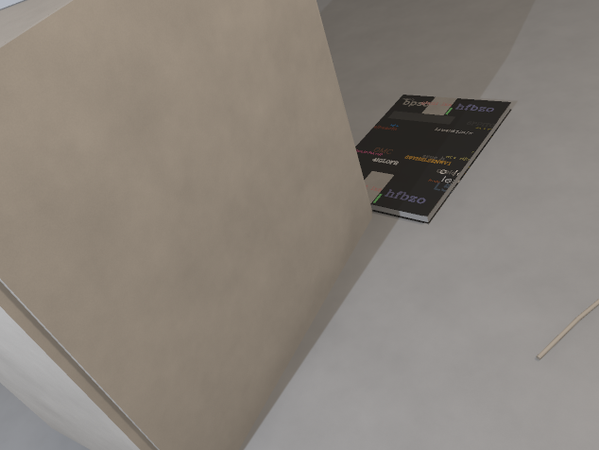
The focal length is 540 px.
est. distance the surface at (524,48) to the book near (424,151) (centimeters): 28.6
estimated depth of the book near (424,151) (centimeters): 69.9
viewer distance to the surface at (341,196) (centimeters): 57.9
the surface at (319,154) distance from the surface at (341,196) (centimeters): 6.7
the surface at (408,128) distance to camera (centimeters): 75.0
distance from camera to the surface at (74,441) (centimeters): 52.8
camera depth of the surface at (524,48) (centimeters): 84.0
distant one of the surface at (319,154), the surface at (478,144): surface at (478,144)
